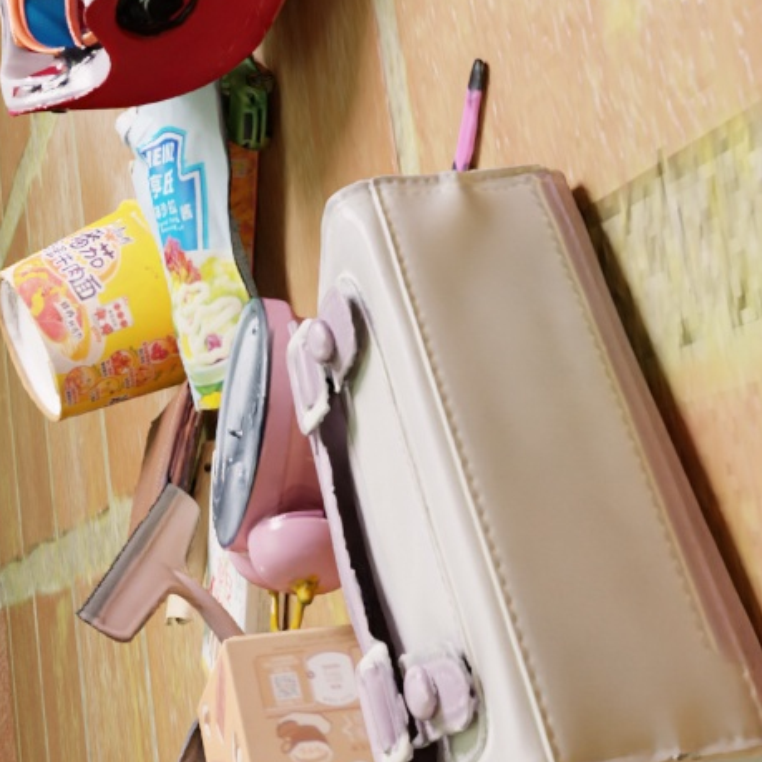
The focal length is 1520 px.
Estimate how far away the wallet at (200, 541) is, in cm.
100.3
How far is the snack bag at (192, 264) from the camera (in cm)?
86.8
